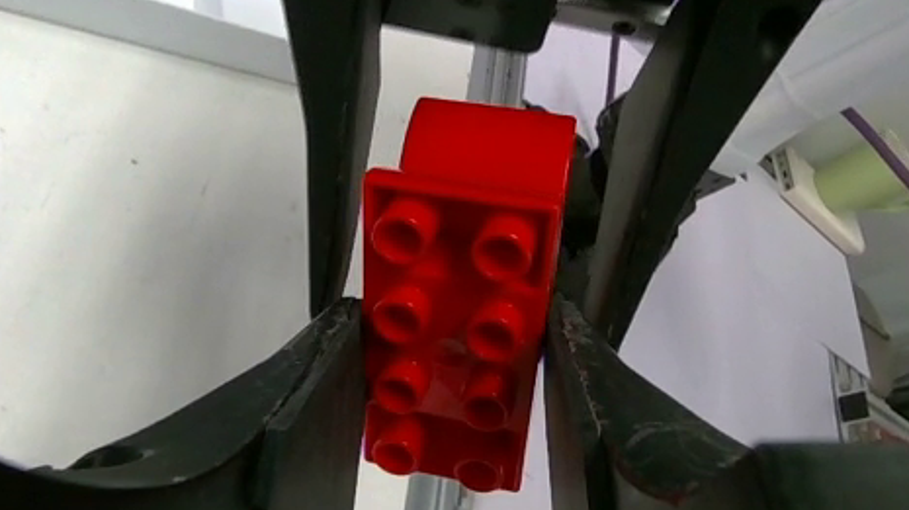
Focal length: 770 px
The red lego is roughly 0.032 m across.
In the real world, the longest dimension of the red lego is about 0.072 m.
